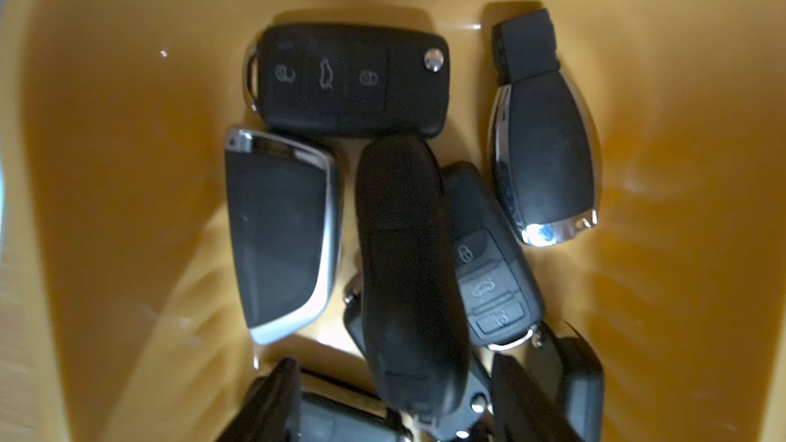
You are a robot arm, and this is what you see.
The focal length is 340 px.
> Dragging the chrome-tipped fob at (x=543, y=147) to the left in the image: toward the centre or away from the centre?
toward the centre
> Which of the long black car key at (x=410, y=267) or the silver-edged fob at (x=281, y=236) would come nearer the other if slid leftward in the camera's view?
the long black car key
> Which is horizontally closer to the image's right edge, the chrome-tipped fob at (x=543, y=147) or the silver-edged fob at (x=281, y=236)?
the chrome-tipped fob
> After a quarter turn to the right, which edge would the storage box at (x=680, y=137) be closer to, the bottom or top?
bottom
